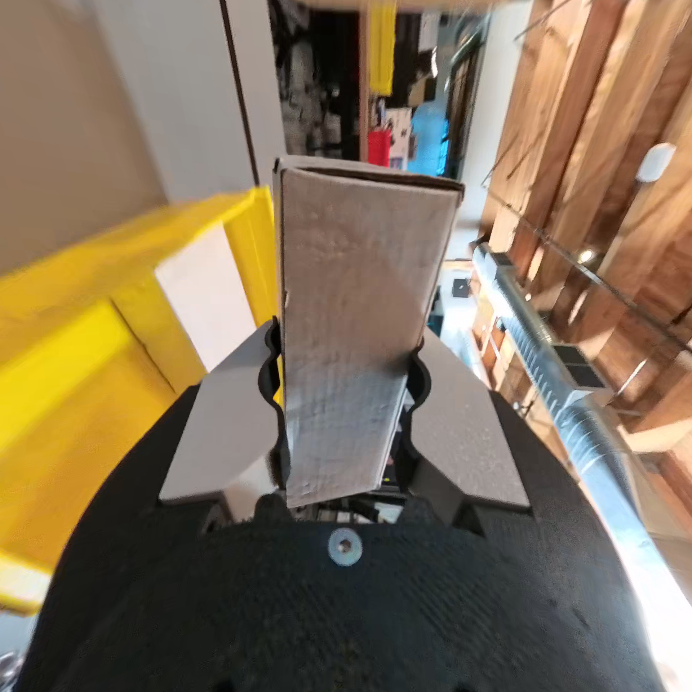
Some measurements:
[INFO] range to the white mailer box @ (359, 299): 0.094 m
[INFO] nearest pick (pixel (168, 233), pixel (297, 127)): pixel (168, 233)
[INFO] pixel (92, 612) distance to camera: 0.046 m
